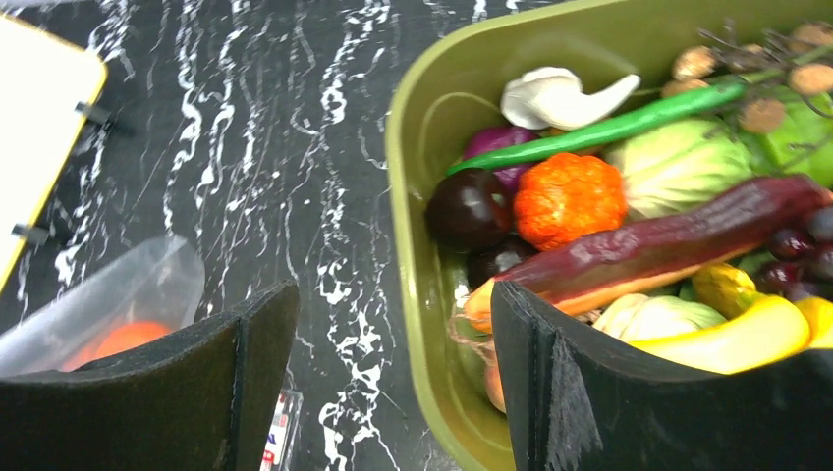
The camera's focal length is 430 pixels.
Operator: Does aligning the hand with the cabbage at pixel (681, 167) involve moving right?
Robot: Yes
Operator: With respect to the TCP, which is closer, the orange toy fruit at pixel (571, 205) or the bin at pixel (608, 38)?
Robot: The orange toy fruit
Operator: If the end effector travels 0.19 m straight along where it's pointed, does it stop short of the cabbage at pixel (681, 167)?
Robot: No
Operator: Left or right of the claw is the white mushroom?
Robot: Right
